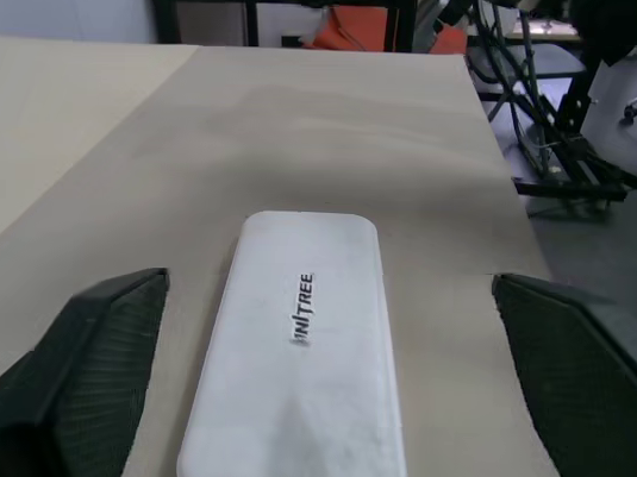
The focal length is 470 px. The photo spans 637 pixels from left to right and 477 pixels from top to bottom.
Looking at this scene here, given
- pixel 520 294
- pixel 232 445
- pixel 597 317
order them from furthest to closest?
pixel 232 445 > pixel 520 294 > pixel 597 317

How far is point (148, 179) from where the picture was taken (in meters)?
0.391

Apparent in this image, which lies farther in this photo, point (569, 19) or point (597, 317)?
point (569, 19)

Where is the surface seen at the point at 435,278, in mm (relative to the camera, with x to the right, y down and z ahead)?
(72, 25, 291)

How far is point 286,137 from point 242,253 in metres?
0.224

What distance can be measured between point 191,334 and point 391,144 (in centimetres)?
28.0

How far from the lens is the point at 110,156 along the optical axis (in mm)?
423

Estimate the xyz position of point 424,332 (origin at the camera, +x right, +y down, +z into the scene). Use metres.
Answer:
(0.058, 0.051, 0.256)

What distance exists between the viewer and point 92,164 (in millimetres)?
410

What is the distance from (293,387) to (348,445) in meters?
0.035

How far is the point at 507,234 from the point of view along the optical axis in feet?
1.091

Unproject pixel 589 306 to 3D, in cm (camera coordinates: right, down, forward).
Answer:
(4.2, 1.1, 7.4)

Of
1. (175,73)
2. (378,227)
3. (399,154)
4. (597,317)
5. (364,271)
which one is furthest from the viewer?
(175,73)

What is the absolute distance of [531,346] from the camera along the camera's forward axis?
8.7cm

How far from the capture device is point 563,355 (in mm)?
77

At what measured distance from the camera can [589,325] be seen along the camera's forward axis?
71mm

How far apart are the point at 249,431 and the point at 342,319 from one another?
0.249ft

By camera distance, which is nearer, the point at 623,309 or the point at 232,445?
the point at 623,309

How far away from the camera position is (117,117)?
496 mm

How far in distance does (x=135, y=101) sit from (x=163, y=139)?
12.1 centimetres

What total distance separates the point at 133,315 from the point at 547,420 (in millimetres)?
74

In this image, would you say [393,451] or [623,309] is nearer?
[623,309]

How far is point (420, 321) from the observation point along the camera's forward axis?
0.861 feet
